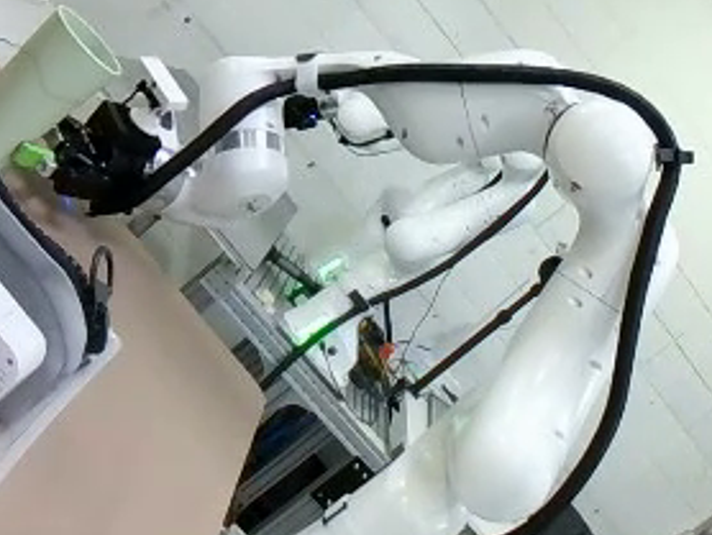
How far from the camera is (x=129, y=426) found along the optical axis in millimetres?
756

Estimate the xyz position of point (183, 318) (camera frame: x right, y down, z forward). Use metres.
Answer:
(-0.202, 0.058, 1.064)

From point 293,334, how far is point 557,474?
125.1cm

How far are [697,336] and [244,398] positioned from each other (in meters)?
2.97

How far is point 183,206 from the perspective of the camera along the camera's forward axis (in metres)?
1.00

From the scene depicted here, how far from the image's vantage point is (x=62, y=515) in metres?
0.58

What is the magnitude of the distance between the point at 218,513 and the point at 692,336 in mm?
3198

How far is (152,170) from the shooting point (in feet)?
3.11

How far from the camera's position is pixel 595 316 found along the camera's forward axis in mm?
859

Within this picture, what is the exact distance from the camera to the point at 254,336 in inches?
83.02

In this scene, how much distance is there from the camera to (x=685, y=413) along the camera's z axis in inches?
142.80

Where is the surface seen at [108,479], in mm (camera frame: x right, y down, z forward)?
(-187, 157, 664)

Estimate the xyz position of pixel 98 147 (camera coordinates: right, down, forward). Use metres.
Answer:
(-0.264, -0.125, 0.919)

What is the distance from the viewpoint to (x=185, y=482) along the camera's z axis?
0.77 metres

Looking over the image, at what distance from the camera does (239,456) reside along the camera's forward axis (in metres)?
0.92

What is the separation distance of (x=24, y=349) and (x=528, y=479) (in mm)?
524
